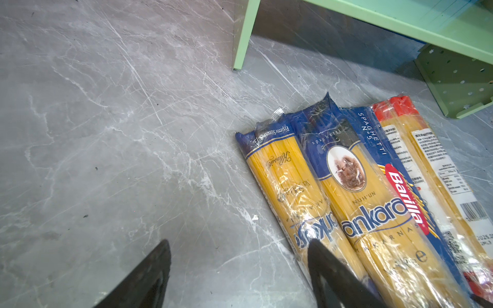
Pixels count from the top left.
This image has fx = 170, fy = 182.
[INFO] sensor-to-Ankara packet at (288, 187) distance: 19.3 centimetres
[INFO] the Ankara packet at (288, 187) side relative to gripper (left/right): right
